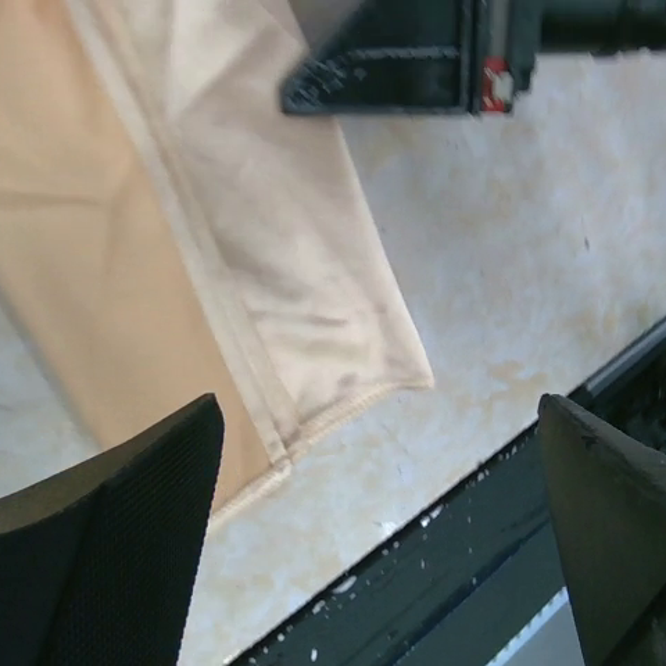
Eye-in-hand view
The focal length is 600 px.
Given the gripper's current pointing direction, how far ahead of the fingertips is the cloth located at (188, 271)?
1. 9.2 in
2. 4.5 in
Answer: 2
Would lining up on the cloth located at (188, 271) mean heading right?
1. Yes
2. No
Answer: 2
